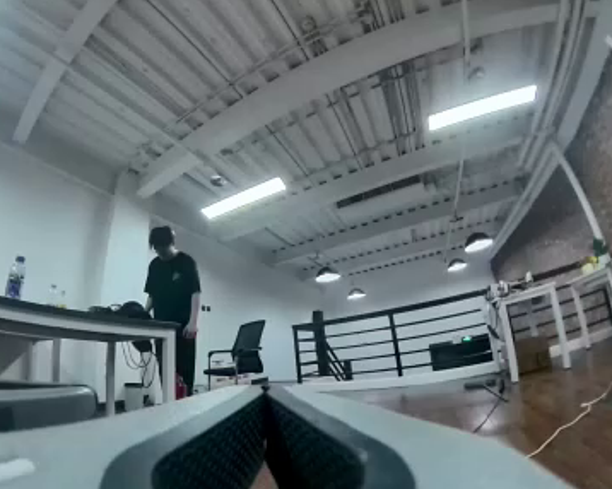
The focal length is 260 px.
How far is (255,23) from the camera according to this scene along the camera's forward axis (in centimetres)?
173.3

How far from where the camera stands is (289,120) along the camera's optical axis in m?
2.748

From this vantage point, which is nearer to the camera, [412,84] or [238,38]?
[238,38]

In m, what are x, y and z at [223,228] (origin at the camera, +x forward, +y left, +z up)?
(4.465, 1.484, 0.302)

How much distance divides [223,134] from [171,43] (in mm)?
969

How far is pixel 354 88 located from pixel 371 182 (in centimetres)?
140.4

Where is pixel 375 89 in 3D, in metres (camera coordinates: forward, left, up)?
(2.520, -0.761, 1.629)

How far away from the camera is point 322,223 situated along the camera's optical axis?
16.611 feet

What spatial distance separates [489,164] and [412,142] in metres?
1.549

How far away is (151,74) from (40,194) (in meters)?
1.782

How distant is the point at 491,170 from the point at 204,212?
437.6 cm

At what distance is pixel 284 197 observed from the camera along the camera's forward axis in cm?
408.4

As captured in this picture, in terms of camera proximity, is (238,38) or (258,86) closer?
(238,38)

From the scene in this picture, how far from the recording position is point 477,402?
1.549 metres

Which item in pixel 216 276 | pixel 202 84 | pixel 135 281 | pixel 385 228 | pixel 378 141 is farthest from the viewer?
pixel 385 228

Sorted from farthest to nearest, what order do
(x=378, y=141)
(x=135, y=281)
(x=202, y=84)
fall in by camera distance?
(x=378, y=141)
(x=135, y=281)
(x=202, y=84)

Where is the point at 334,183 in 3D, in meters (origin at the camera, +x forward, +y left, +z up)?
(3.815, -0.426, 0.901)

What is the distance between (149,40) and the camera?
1.607m

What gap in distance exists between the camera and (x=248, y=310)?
4.663 m

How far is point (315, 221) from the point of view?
16.354 ft

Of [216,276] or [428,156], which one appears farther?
[216,276]

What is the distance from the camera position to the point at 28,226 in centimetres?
175.5

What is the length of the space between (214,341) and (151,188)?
8.054 ft
